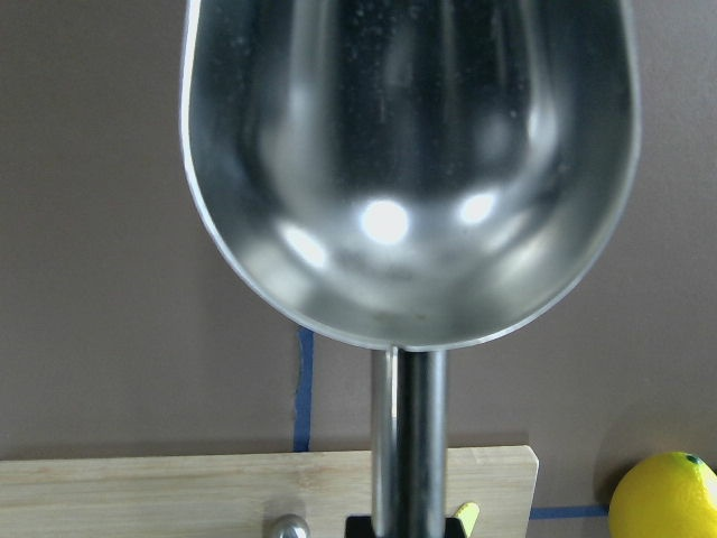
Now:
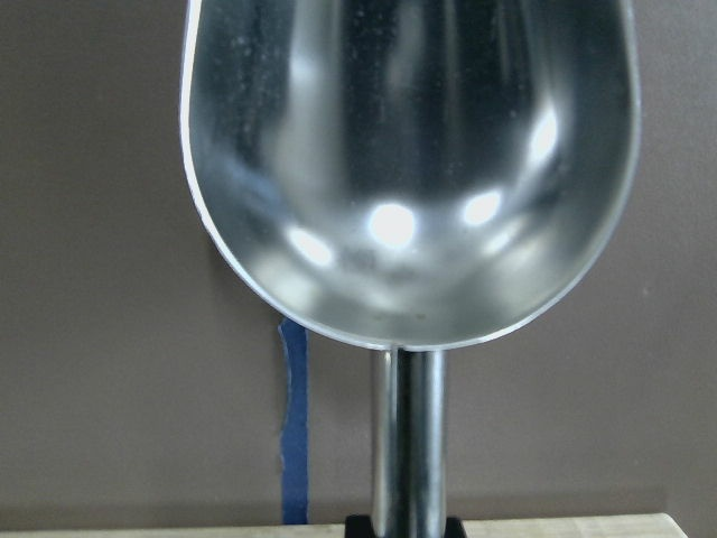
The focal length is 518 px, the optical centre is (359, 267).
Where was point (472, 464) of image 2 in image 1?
hidden
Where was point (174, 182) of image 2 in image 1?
hidden
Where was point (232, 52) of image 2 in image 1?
moved
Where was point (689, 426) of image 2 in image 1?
[533, 389]
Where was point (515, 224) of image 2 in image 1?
moved
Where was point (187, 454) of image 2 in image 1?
[245, 404]
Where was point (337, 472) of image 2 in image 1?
[331, 415]
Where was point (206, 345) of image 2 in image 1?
[260, 342]
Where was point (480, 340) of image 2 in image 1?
moved
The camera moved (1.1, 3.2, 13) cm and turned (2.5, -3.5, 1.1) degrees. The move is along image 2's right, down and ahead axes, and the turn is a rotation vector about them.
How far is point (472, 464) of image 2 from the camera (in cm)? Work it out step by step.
Match in image 1: hidden, so can't triangulate
Estimated depth ≈ 18.7 cm
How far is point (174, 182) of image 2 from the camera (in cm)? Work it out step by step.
Match in image 1: hidden, so can't triangulate
Estimated depth ≈ 15.3 cm
